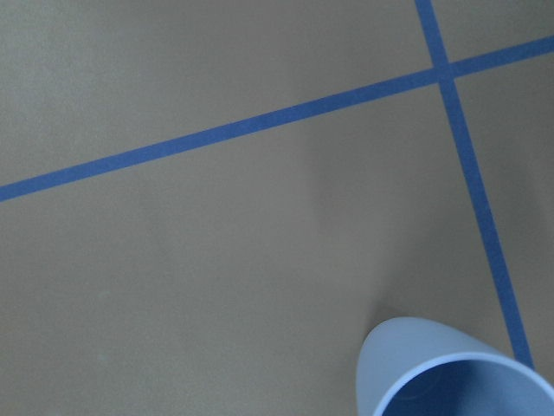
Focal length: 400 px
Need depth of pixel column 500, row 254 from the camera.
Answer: The depth is 9.9 inches.
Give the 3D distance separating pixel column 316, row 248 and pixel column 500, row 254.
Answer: Straight line: 4.5 inches.
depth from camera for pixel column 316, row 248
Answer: Close to 10.2 inches.
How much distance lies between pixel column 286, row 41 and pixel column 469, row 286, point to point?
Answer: 7.6 inches or so.
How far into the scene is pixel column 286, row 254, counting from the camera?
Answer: It's roughly 10.2 inches from the lens.
